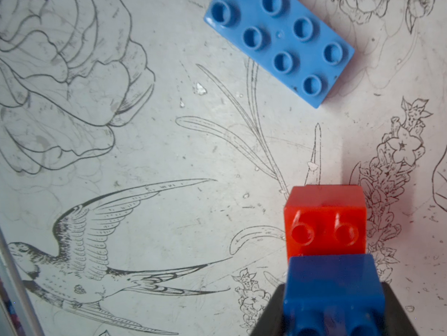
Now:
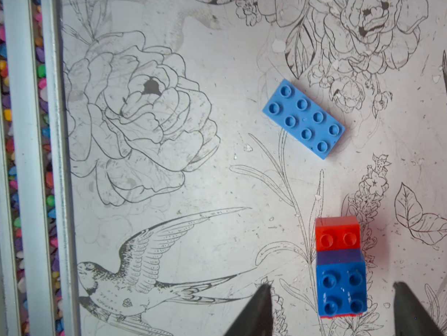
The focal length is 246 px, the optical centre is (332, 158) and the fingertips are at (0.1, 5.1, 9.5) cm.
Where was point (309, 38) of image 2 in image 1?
out of view
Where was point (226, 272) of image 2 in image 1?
[193, 261]
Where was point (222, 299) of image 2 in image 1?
[193, 291]
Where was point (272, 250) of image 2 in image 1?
[251, 237]
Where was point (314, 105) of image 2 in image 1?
[297, 5]
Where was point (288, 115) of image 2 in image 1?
[250, 27]
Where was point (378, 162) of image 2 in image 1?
[410, 111]
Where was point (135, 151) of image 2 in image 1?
[35, 96]
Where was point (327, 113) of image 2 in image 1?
[321, 22]
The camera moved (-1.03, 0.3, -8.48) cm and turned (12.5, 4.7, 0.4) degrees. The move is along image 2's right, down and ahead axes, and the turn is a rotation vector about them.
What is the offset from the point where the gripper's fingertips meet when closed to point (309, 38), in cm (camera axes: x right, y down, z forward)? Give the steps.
In image 1: out of view, so can't triangulate
Estimated depth: about 21.6 cm
Right of the camera: about -2.0 cm
Down from the camera: about -9.8 cm
Offset = (right, down, depth) - fingertips = (-2.0, -9.8, 21.6) - (0.1, 5.1, 9.5) = (-2.1, -14.9, 12.1) cm
Between the fingers? no
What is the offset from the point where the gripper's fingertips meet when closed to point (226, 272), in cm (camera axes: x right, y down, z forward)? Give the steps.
In image 1: (193, 261)
Lens distortion: small
With the camera's turn undone = (193, 261) rotated by (-12.5, -4.7, -0.4) degrees = (145, 342)
Disparity in x = 145 - 226 = -81 px
Pixels from centre = 145 - 332 = -187 px
Depth = (focal length * move right - pixels from centre * move ahead) / disparity = (246 * (-1.03) - (-187) * (-8.48)) / (-81) = (-253.38 - 1585.76) / (-81) = -1839.14 / (-81) = 22.7 cm
Right of the camera: about -9.8 cm
Down from the camera: about 9.8 cm
Offset = (right, down, depth) - fingertips = (-9.8, 9.8, 22.7) - (0.1, 5.1, 9.5) = (-9.9, 4.7, 13.2) cm
Between the fingers? no
